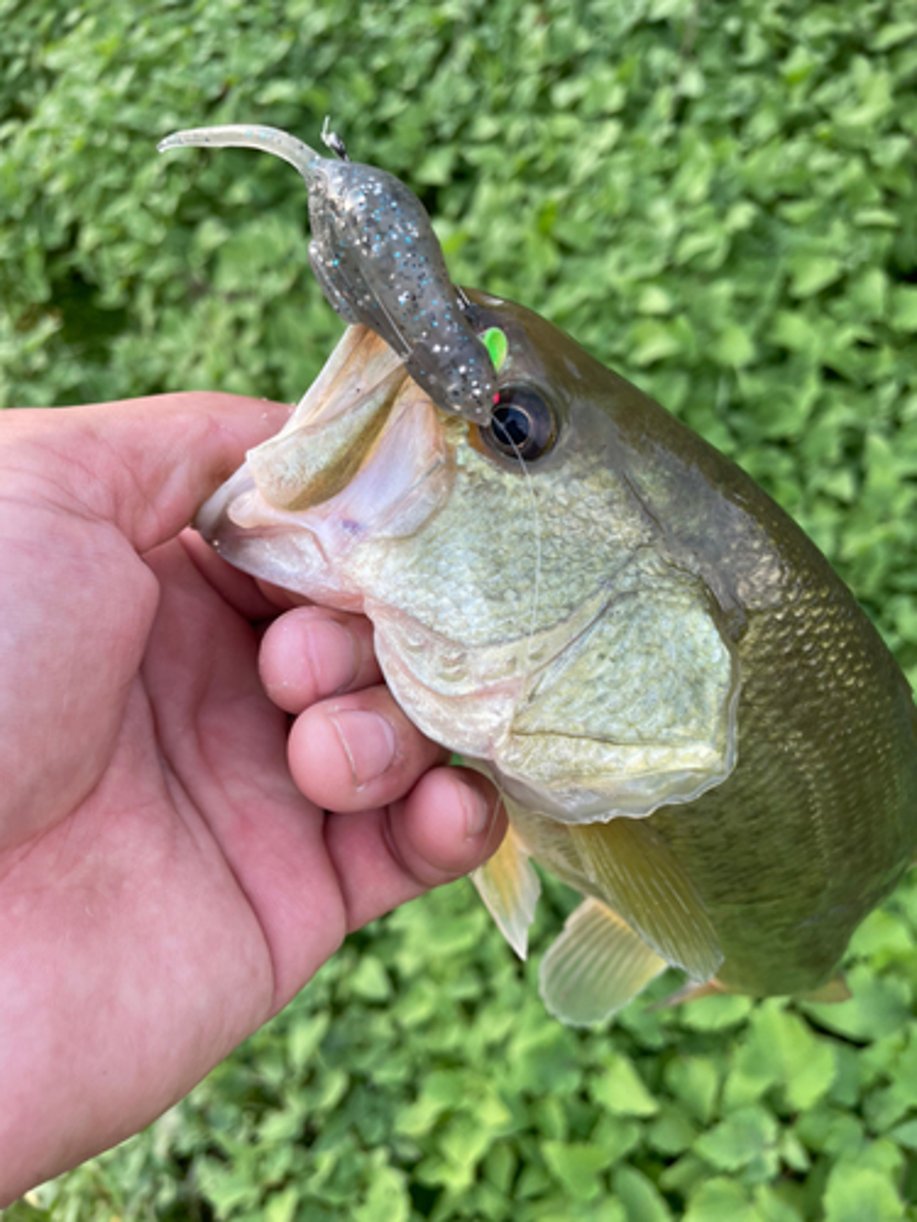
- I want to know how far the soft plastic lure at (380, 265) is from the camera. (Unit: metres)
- Its depth is about 0.162m.
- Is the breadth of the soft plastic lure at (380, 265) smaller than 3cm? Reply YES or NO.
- YES
